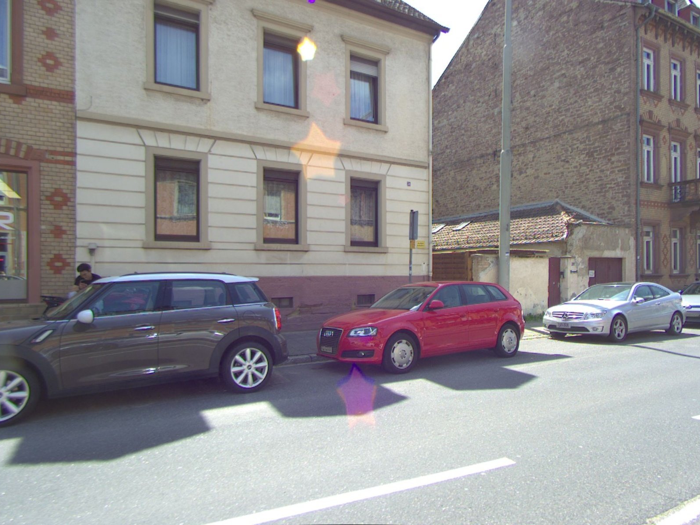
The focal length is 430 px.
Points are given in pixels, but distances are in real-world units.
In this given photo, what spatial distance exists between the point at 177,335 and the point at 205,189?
5.21 metres

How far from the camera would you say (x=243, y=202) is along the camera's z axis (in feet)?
33.3

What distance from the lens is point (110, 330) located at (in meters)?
5.04

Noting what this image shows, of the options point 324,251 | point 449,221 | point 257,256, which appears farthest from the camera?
point 449,221

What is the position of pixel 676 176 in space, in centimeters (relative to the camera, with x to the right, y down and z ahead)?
(1461, -372, 1919)

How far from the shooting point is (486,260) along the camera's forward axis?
13.7 m

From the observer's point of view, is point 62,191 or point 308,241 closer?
point 62,191

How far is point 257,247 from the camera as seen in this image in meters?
10.2

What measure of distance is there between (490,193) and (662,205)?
7.83 metres

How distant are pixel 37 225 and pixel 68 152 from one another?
4.89 feet

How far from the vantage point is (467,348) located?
24.6 feet

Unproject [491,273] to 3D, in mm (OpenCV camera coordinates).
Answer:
(4534, 342, 13796)

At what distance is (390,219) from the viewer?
1206 cm

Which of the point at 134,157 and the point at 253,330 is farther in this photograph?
the point at 134,157

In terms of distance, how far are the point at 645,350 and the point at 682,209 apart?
12973 mm

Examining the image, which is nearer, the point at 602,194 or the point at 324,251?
the point at 324,251

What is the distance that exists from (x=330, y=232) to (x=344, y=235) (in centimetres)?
39

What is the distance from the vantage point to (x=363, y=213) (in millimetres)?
12484

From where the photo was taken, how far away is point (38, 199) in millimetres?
8289

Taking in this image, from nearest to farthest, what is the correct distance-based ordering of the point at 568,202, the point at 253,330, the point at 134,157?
the point at 253,330 → the point at 134,157 → the point at 568,202

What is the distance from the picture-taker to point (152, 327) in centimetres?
520

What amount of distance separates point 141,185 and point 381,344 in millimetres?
6151

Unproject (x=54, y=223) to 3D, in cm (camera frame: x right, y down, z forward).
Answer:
(-571, -73, 839)
